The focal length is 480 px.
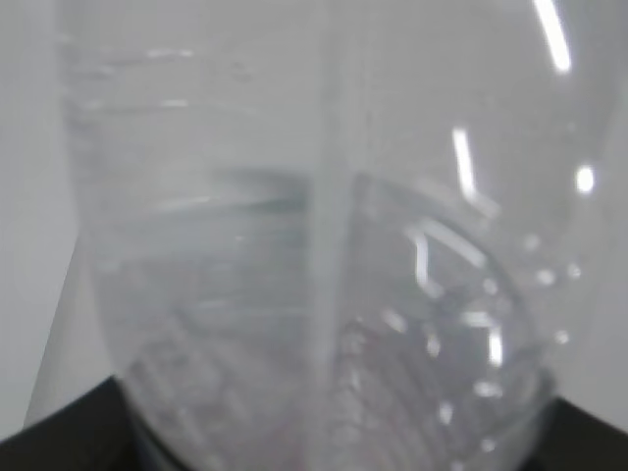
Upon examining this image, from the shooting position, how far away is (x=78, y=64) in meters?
0.331

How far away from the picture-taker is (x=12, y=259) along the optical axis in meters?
0.331

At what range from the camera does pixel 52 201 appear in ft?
1.193

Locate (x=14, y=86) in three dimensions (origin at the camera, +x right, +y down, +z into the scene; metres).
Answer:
(-0.199, -0.086, 0.320)

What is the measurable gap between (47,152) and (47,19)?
9.4 centimetres

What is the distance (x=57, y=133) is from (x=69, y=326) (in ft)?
0.491

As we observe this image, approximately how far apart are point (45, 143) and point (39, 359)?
0.160 metres

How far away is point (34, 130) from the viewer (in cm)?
34.0

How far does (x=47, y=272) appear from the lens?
0.365 m

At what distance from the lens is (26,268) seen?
1.126ft

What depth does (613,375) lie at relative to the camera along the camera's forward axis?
1.006 feet

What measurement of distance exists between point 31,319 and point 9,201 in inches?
3.51

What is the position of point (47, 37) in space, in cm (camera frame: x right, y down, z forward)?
(-19.0, -12.8, 34.4)

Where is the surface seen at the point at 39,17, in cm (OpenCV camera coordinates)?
(-19.1, -13.9, 33.5)

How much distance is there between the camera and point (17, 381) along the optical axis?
340mm

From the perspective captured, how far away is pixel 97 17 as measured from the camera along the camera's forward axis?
0.334 meters
